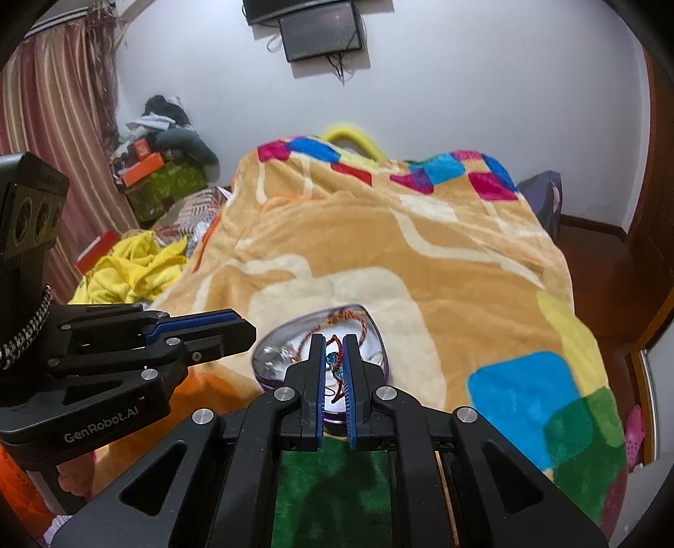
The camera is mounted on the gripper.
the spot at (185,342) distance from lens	108 millimeters
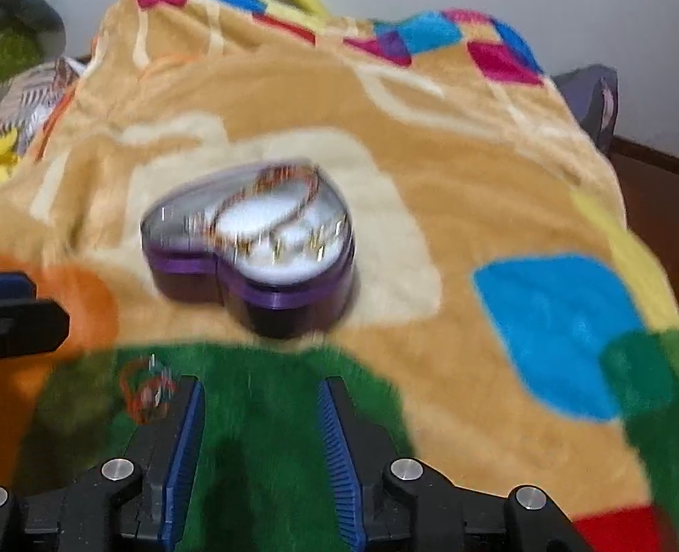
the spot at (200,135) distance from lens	284 millimeters
